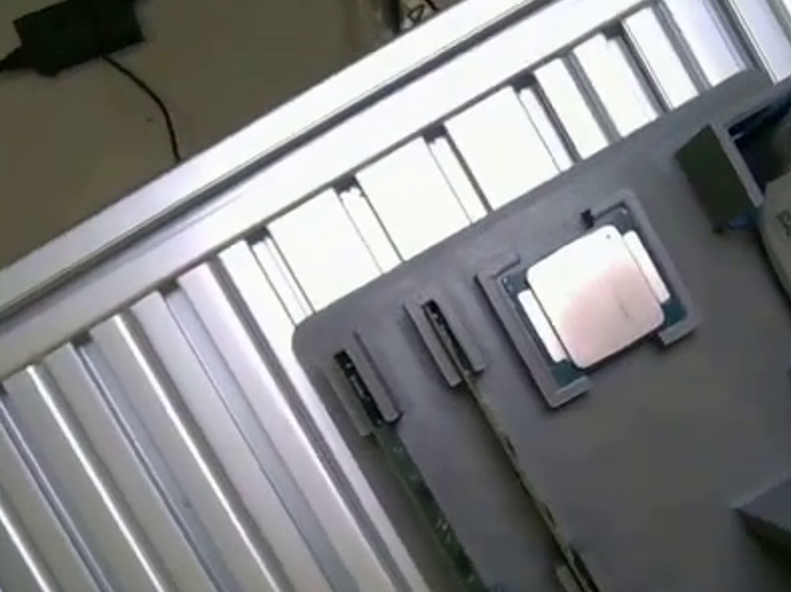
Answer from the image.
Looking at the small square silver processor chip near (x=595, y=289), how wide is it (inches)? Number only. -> 1.7
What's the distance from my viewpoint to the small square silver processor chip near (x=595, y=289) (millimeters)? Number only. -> 286
